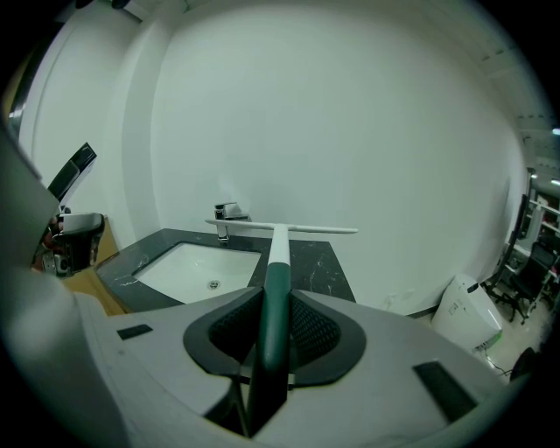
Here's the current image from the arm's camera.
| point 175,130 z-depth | 0.507 m. |
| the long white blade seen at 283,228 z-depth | 0.171 m. |
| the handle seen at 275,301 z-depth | 0.097 m. |
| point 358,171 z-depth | 0.487 m. |
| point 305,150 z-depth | 0.491 m. |
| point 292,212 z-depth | 0.578 m. |
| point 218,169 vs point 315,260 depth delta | 0.101 m. |
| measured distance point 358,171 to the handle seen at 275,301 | 0.585 m. |
